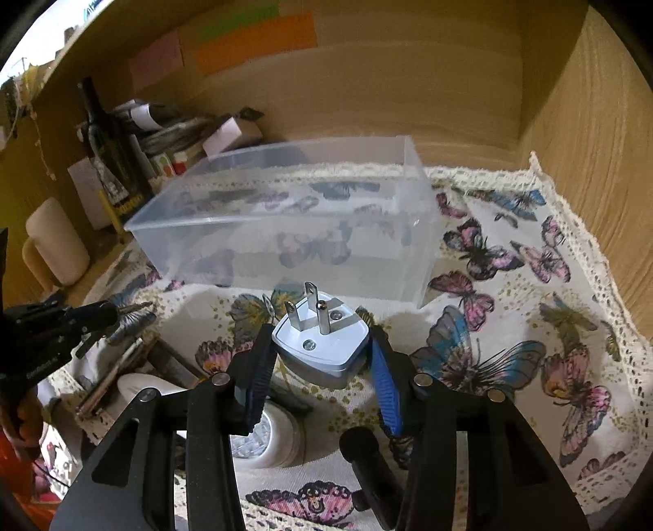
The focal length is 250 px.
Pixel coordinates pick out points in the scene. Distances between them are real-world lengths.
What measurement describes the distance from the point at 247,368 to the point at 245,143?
0.36 m

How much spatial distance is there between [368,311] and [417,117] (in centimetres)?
31.4

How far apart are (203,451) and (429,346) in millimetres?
143

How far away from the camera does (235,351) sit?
0.16 meters

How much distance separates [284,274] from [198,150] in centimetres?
29.3

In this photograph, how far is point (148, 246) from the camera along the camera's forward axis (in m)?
0.19

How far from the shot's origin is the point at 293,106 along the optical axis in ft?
1.10

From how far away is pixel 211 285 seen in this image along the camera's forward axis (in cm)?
21.6

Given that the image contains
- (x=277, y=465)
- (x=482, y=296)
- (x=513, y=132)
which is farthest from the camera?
(x=513, y=132)

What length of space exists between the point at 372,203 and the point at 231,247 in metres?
0.17

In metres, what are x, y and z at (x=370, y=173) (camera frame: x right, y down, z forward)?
(0.068, -0.132, 0.319)

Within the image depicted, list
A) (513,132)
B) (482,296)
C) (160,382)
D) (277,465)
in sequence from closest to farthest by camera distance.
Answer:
(277,465) → (160,382) → (482,296) → (513,132)

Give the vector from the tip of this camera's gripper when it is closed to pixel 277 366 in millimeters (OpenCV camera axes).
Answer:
(-29, 25, 25)

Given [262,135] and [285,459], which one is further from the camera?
[262,135]

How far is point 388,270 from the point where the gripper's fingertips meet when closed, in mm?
62

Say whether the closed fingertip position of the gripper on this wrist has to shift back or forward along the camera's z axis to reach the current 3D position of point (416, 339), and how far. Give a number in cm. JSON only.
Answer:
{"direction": "forward", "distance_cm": 2.3}

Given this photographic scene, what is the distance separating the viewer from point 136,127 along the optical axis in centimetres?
26.8

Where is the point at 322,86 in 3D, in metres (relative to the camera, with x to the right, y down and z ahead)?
(0.003, -0.277, 0.305)

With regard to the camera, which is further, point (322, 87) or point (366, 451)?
point (322, 87)

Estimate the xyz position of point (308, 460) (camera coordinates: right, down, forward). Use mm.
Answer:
(-6, 102, 108)

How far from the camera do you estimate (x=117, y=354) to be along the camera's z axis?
0.527ft

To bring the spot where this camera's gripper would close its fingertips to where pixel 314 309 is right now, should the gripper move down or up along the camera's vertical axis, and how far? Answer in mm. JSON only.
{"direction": "up", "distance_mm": 19}

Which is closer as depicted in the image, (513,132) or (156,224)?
(156,224)

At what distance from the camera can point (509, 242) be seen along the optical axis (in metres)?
0.20

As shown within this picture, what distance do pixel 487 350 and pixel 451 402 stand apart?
0.10 m

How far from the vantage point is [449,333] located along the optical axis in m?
0.15

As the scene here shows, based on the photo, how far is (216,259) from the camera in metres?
0.19
